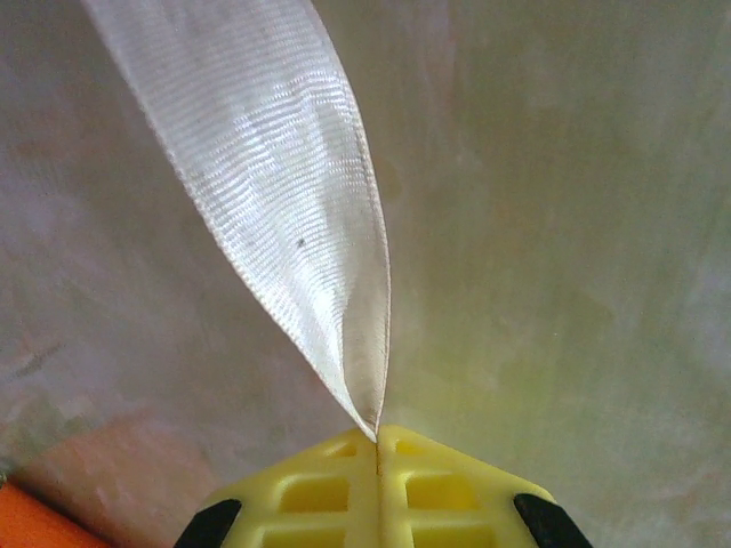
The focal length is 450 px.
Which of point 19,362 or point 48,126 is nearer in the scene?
point 48,126

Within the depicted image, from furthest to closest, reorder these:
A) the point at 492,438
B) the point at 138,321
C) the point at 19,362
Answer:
1. the point at 19,362
2. the point at 138,321
3. the point at 492,438

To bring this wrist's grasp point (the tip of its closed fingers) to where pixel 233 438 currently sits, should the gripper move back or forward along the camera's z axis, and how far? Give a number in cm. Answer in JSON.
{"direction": "forward", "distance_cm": 4.1}

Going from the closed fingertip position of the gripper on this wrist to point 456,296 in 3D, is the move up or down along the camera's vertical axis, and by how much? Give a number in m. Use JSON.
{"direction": "up", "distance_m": 0.033}

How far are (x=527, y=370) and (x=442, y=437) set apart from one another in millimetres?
29

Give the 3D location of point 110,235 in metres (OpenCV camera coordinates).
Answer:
(-0.063, -0.009, 0.107)

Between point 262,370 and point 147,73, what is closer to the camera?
point 147,73

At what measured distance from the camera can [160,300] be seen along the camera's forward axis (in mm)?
113

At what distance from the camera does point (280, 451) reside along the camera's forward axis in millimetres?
127

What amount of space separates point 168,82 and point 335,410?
78 millimetres

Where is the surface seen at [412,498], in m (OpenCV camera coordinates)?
(0.007, 0.037, 0.072)

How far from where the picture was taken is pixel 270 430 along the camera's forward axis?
0.405ft

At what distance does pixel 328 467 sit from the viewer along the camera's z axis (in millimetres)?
73

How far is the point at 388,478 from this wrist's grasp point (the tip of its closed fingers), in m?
0.025

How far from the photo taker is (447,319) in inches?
3.21

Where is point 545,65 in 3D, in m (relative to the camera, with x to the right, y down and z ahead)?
(0.022, -0.027, 0.056)

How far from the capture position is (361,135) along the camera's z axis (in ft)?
0.229

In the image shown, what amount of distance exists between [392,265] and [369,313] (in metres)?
0.011

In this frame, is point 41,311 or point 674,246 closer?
point 674,246

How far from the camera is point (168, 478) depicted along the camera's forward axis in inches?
6.64

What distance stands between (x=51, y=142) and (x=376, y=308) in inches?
3.23

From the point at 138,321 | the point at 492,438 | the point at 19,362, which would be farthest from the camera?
the point at 19,362

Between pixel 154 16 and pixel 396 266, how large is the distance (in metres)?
0.057

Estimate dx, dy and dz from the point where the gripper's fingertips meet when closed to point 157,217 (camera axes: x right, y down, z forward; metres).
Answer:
(-0.048, -0.049, 0.004)

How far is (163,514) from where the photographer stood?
19.0cm

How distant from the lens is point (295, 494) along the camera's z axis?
7.2 centimetres

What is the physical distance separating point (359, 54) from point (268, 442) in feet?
0.345
